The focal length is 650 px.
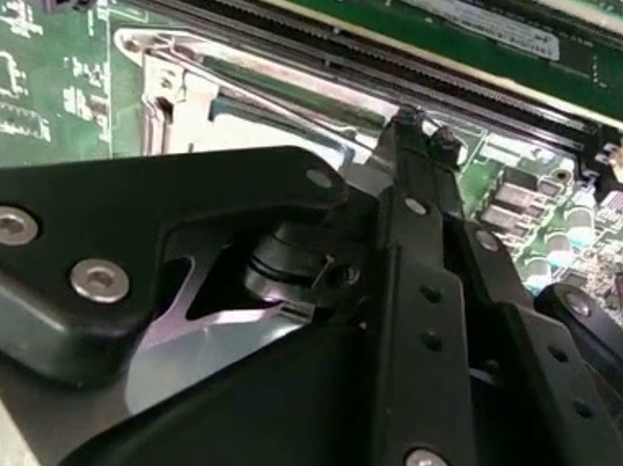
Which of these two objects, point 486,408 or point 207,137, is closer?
point 486,408

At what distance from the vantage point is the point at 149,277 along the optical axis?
0.077 m

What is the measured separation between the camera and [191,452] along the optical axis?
6.4 centimetres

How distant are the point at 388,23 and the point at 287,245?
0.050 meters

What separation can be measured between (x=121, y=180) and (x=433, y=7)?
0.248 ft

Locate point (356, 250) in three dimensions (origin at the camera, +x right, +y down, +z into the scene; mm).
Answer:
(8, 3, 111)

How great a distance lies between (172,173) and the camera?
0.096 meters

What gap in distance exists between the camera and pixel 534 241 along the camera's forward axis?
20.2 centimetres

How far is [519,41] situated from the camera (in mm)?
129

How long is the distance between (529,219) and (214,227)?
0.128m

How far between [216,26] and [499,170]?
0.088 metres

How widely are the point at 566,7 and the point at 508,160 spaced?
0.115 meters

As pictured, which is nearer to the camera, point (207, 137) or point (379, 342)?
point (379, 342)

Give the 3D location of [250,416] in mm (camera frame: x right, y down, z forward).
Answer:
(-6, 19, 70)

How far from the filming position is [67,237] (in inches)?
3.04

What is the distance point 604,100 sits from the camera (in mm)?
125

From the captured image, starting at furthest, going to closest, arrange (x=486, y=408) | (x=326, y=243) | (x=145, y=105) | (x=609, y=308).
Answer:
(x=609, y=308), (x=145, y=105), (x=326, y=243), (x=486, y=408)

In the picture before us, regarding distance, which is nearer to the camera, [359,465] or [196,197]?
[359,465]

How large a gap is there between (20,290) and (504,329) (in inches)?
2.55

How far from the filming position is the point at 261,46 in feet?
0.539

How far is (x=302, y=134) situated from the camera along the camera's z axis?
0.598ft

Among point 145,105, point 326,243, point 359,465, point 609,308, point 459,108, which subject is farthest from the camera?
point 609,308

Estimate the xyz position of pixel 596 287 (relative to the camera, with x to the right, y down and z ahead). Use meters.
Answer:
(0.096, 0.018, 0.212)
